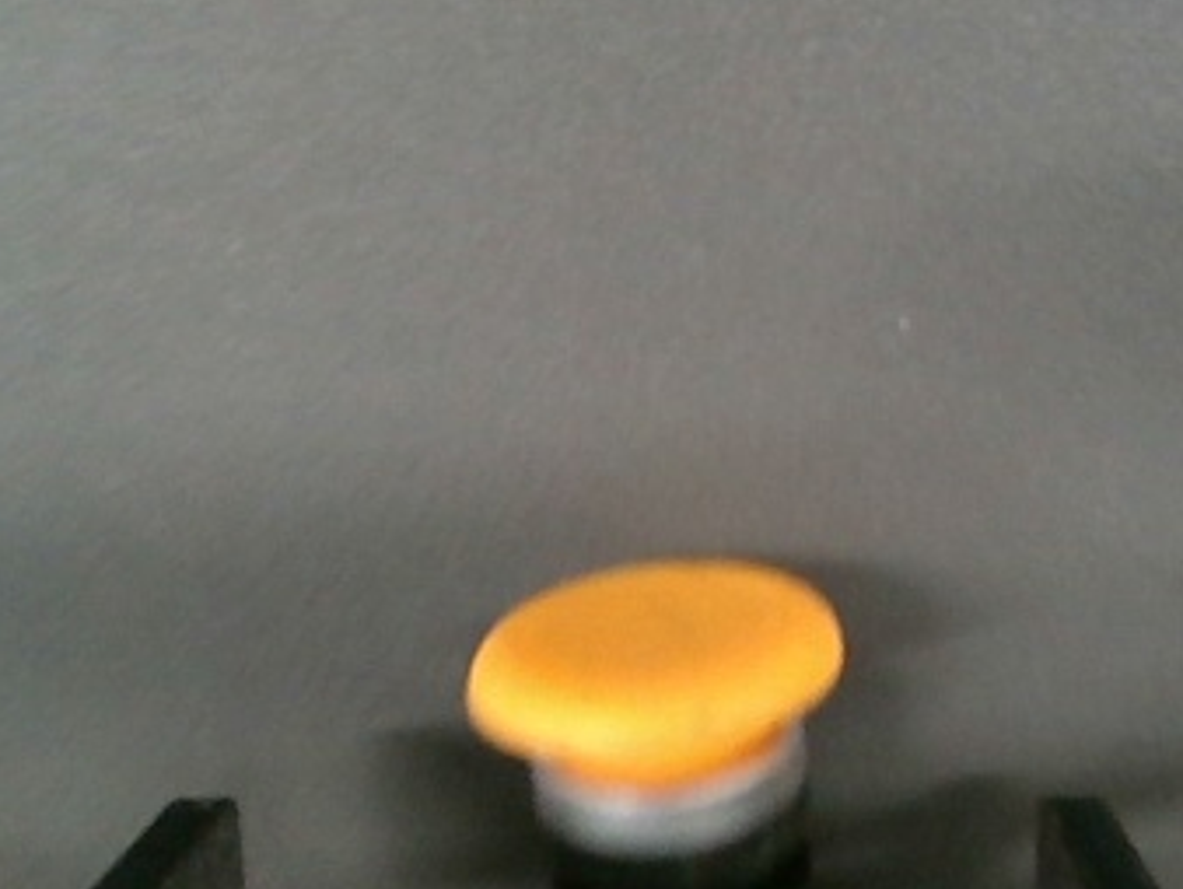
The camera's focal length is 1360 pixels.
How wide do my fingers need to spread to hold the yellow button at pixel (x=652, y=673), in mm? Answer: The yellow button at pixel (x=652, y=673): about 40mm.
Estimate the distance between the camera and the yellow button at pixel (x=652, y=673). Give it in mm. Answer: It's about 144mm away.
